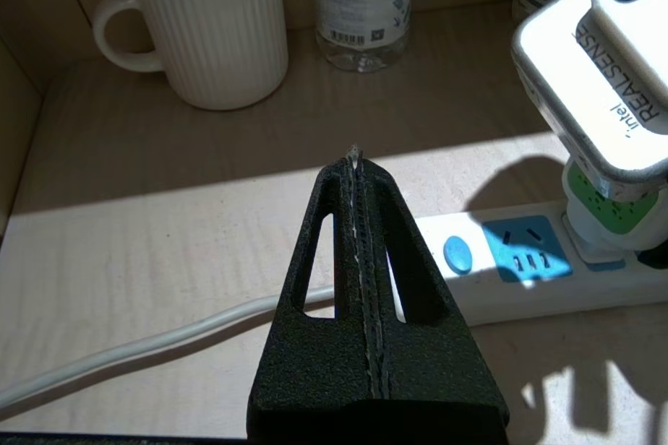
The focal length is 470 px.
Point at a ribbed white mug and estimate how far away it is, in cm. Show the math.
Position in the image: (210, 19)
Edges: (93, 17), (284, 17)
Span in the image = 284 - 93 = 191 px
Actual span ≈ 12.2 cm
Distance from the camera = focal length * actual span / span in the image = 470 * 12.2 / 191 = 30.0 cm
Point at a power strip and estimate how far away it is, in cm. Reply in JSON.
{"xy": [527, 257], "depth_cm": 21.2}
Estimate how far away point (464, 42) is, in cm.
36.6
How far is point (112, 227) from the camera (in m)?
0.281
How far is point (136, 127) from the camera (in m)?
0.333
